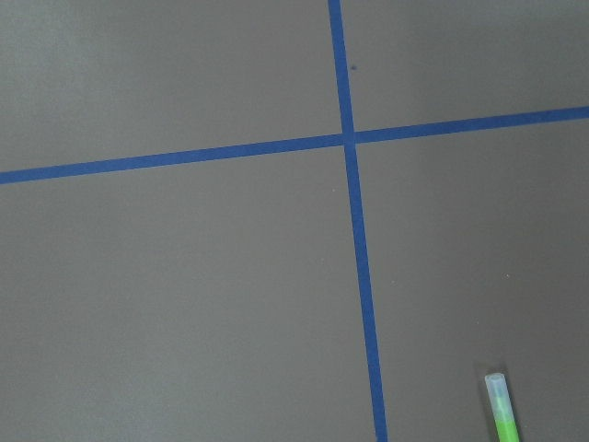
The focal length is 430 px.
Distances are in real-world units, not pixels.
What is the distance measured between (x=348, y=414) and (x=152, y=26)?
1.233 feet

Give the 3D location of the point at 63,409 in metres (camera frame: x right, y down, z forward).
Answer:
(-0.204, 0.165, 0.376)

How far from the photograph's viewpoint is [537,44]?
0.36 meters

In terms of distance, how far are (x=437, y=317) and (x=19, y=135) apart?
1.297 feet

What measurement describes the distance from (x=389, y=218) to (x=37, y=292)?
31.4cm

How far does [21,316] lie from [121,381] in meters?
0.10

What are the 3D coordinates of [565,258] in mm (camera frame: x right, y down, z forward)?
(231, 30, 363)

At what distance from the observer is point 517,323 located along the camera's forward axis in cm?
36.5

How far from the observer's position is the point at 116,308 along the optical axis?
37.3cm

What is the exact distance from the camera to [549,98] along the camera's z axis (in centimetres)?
36.1

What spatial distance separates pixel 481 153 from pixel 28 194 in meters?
0.39

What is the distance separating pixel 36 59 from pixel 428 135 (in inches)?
13.61

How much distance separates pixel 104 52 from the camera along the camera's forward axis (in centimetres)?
36.9

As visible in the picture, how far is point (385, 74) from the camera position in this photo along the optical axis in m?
0.36

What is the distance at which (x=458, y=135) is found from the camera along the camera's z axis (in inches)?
14.30

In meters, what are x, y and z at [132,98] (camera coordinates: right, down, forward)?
(-0.140, -0.107, 0.369)

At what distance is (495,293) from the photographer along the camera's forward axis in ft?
1.20

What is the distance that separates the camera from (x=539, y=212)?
1.190 ft
